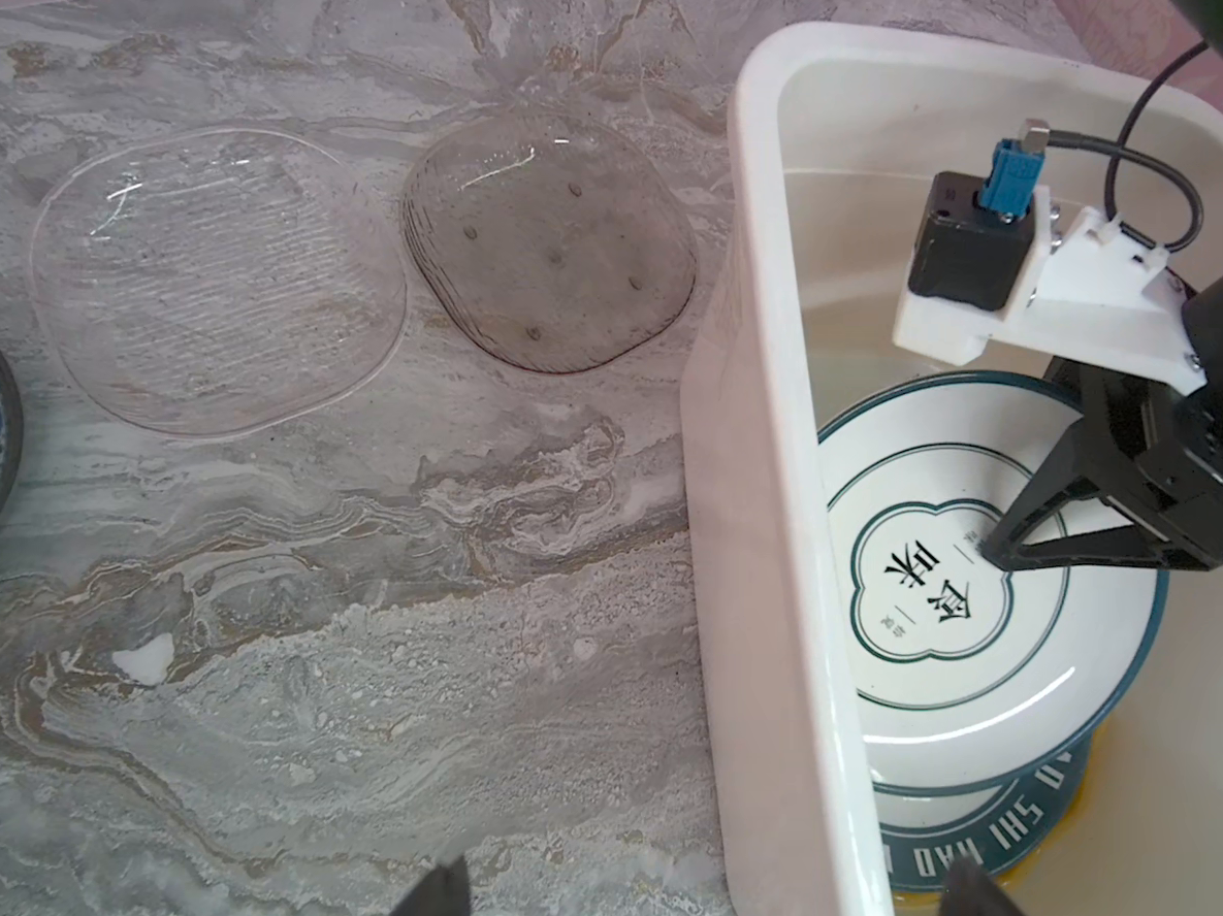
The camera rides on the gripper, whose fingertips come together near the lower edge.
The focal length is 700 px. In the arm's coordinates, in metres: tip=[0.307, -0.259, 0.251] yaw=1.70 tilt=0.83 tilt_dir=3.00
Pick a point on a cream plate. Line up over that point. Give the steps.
Cream plate: pixel (992, 661)
Going straight down, the gripper lands at: (555, 797)
Gap right in the picture: about 0.179 m
Gap up in the picture: about 0.054 m
Picture right, in the arm's axes = (cos(yaw), sin(yaw)) = (cos(1.70), sin(1.70)) = (-0.129, 0.992)
Picture up, in the arm's axes = (-sin(yaw), cos(yaw)) = (-0.992, -0.129)
Move = gap right * picture right + gap up * picture up = 0.179 * (-0.129, 0.992) + 0.054 * (-0.992, -0.129) = (-0.077, 0.171) m
New position = tip + move = (0.307, -0.259) + (-0.077, 0.171) = (0.230, -0.088) m
Length of the move = sqrt((-0.077)^2 + 0.171^2) = 0.188 m
Lined up to begin with (within 0.02 m)? 0.188 >= 0.02, so no
